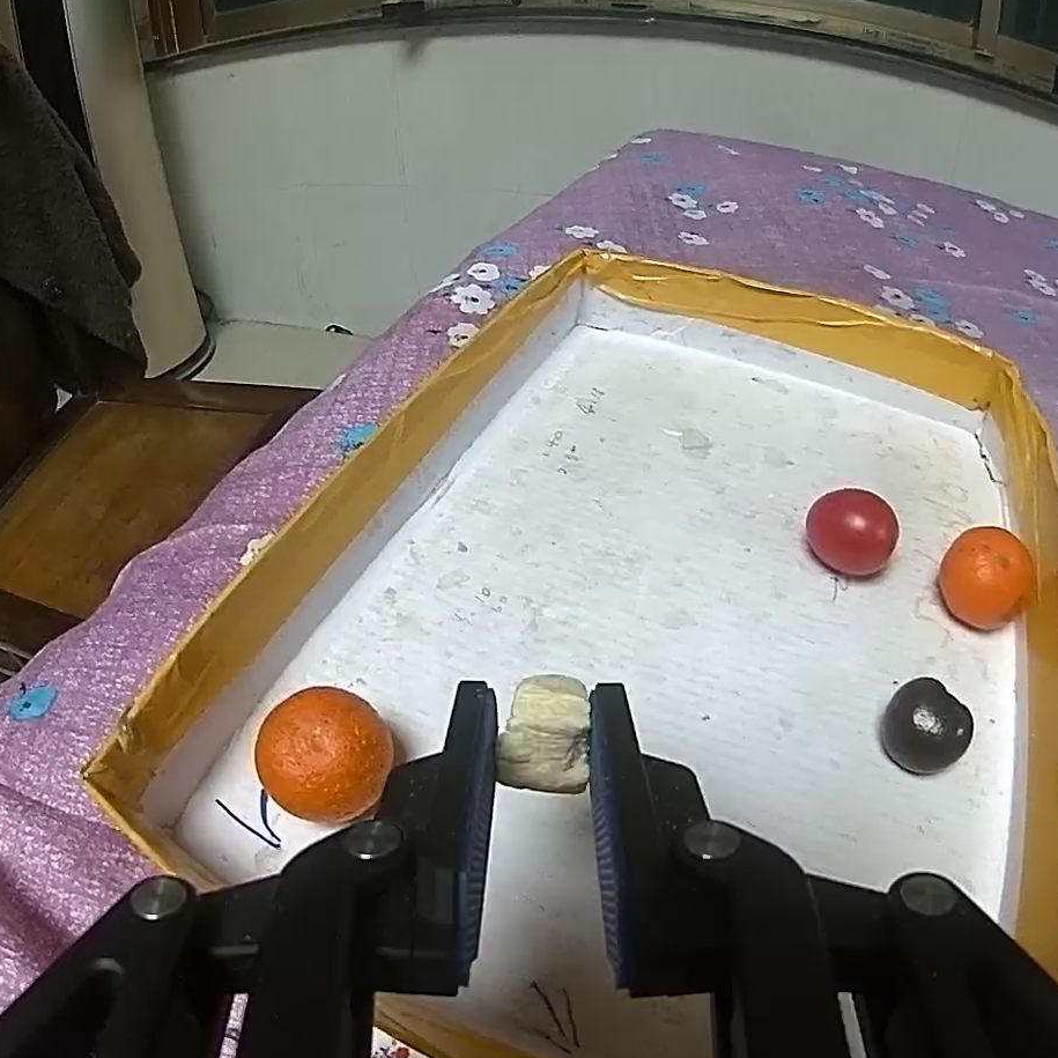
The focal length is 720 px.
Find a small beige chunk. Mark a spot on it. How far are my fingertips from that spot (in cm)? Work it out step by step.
Where the fingertips would meet: pixel (539, 703), depth ≈ 13.1 cm
Small beige chunk: pixel (545, 735), depth ≈ 11.6 cm
Ahead = object depth - fingertip depth = 11.6 - 13.1 = -1.5 cm
Right of the fingertips ≈ 0.1 cm
Down from the fingertips ≈ 0.2 cm
Straight-line distance = sqrt(ahead^2 + right^2 + down^2) = sqrt((-1.5)^2 + 0.1^2 + 0.2^2) = 1.5 cm
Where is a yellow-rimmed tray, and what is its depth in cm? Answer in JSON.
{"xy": [596, 490], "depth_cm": 25.7}
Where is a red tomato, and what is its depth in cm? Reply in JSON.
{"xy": [852, 532], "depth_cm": 21.3}
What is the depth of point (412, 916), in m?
0.070
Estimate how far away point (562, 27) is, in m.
1.115
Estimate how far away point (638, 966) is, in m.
0.064
